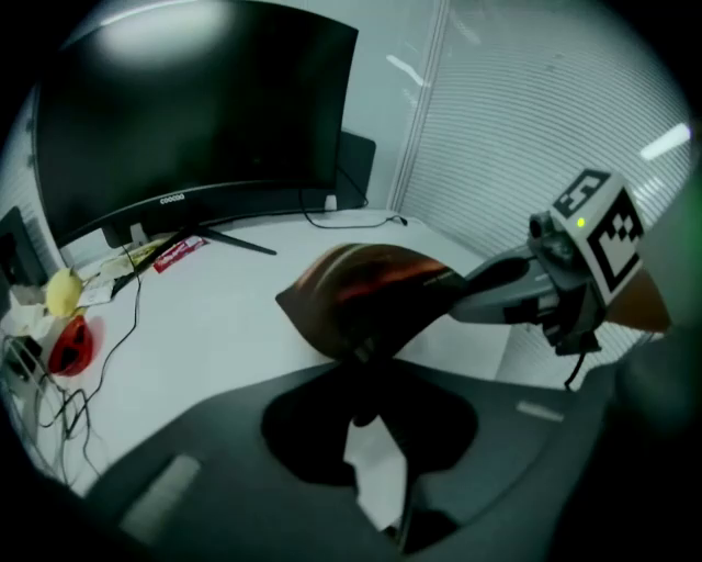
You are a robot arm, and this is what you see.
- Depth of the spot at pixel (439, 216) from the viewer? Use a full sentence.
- The z-distance from the camera to the spot at pixel (439, 216) is 23.2 inches.
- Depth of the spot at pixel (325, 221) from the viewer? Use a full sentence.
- The z-distance from the camera to the spot at pixel (325, 221) is 17.7 inches.
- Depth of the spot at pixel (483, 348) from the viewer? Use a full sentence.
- The z-distance from the camera to the spot at pixel (483, 348) is 7.9 inches.
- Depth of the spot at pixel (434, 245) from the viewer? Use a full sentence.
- The z-distance from the camera to the spot at pixel (434, 245) is 18.3 inches.
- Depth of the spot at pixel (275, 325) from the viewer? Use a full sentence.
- The z-distance from the camera to the spot at pixel (275, 325) is 6.9 inches.
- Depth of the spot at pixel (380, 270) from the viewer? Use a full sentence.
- The z-distance from the camera to the spot at pixel (380, 270) is 5.8 inches.
